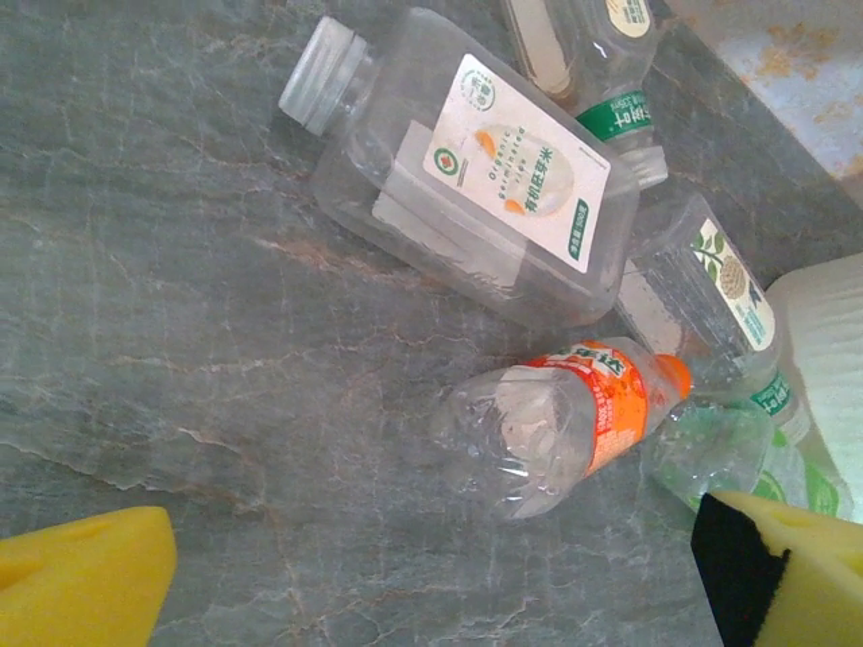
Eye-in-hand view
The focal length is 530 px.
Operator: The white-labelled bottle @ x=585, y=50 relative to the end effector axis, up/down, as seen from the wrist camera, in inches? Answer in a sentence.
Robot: In the tool frame, the up-or-down offset from the tool line to the white-labelled bottle @ x=585, y=50 is 3.2 inches up.
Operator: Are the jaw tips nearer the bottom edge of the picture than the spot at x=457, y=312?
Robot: Yes.
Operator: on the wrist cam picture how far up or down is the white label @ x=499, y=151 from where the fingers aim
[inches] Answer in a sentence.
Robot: The up/down move of the end effector in its own frame that lines it up with the white label @ x=499, y=151 is 1.6 inches up.
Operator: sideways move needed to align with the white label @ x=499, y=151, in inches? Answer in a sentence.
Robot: The side-to-side move that centers the gripper on the white label @ x=499, y=151 is 1.1 inches to the right.
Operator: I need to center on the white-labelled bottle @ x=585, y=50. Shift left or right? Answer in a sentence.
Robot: The side of the gripper that the white-labelled bottle @ x=585, y=50 is on is the right.
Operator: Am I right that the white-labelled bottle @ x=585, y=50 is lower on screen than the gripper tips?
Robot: No.
